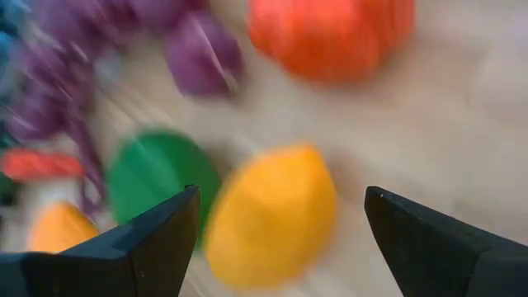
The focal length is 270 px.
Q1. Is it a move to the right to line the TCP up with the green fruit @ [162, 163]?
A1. nope

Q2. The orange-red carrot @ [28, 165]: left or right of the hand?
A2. Should be left.

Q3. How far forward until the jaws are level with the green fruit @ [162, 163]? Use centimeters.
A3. 3.8 centimeters or so.

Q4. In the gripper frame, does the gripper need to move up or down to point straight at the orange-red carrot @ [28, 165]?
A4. The gripper should go down.

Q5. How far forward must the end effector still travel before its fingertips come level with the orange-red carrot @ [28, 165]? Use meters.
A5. Close to 0.190 meters.

